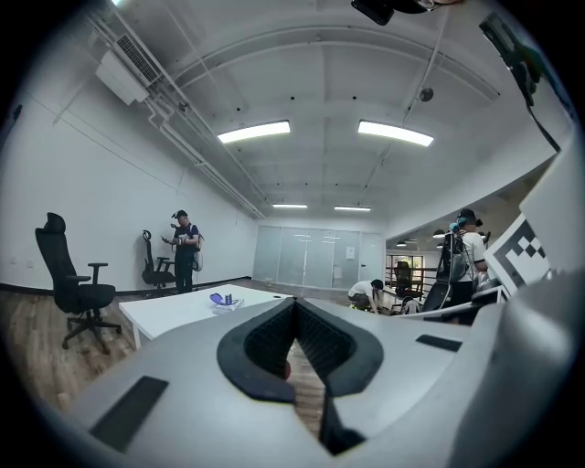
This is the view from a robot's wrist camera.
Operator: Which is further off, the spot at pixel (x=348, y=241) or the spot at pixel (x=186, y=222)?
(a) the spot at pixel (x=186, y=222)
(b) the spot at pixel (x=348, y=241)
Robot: b
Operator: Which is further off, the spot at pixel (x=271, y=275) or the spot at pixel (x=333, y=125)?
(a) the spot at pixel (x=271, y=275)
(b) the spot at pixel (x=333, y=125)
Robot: a
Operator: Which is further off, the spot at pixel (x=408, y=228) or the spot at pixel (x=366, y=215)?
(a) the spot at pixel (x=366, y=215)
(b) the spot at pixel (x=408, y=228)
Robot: a
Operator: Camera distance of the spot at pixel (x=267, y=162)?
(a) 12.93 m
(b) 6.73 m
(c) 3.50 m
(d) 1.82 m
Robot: c
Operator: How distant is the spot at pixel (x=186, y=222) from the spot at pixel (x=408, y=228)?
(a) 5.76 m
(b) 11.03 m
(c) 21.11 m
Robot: a
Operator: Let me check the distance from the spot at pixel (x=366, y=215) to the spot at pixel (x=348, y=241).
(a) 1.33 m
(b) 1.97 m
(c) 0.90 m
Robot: a
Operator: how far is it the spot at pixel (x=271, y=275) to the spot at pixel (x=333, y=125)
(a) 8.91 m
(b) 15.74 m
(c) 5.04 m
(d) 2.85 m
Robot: c
